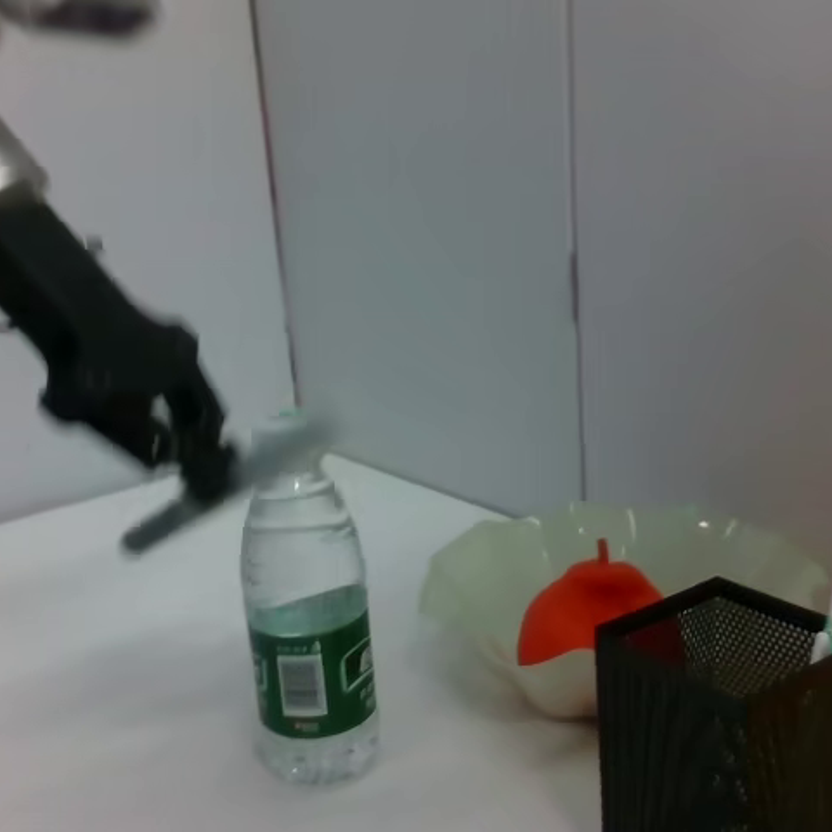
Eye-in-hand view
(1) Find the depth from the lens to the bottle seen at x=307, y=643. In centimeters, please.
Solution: ~48.6 cm
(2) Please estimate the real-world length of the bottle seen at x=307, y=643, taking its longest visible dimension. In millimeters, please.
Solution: ~153 mm
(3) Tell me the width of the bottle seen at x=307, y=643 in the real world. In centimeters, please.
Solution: ~5.7 cm
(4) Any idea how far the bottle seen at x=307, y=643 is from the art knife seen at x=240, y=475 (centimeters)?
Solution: ~8.5 cm
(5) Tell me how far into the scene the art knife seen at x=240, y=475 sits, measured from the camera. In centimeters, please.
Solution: ~49.7 cm
